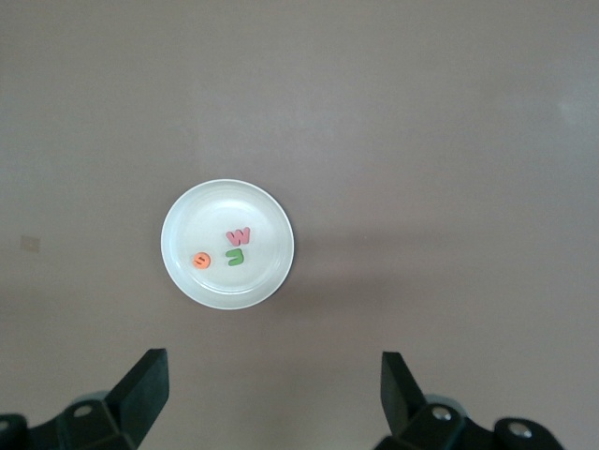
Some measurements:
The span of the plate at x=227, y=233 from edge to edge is 20 cm.
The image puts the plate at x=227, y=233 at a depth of 55 cm.
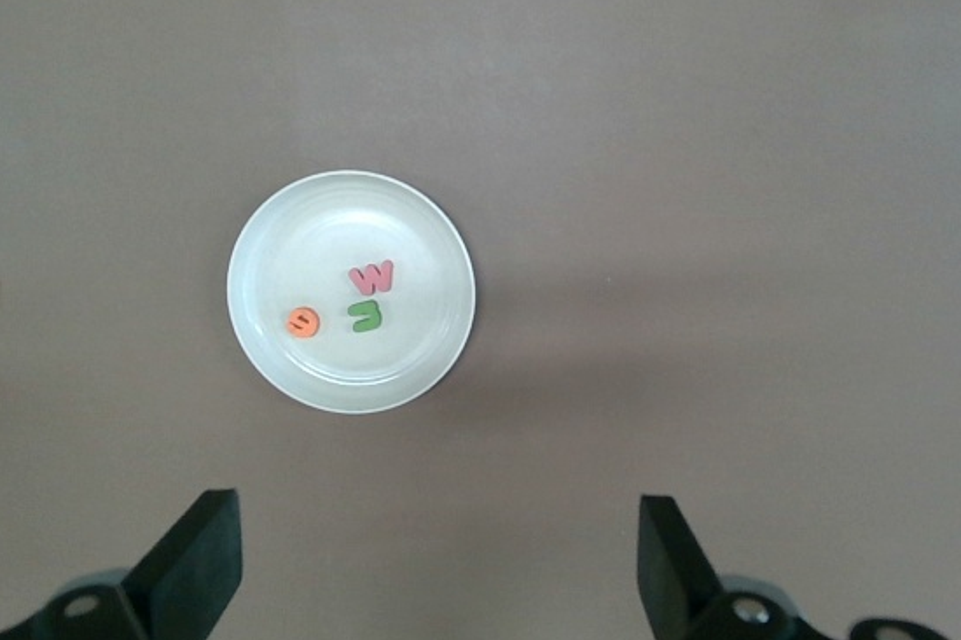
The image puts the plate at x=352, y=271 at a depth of 55 cm.
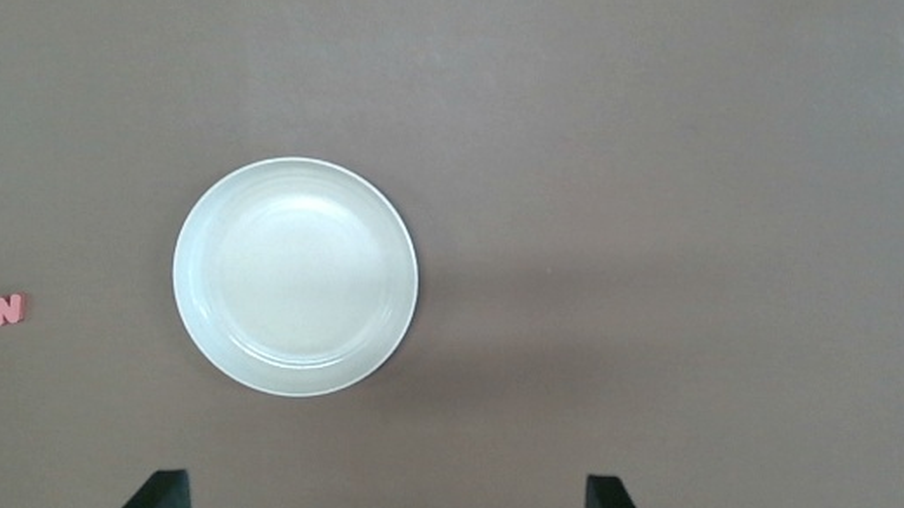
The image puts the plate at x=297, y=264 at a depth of 56 cm.
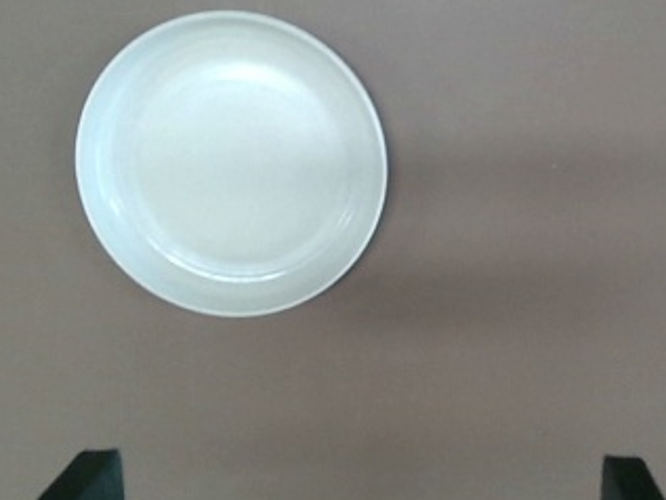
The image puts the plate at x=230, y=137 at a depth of 53 cm.
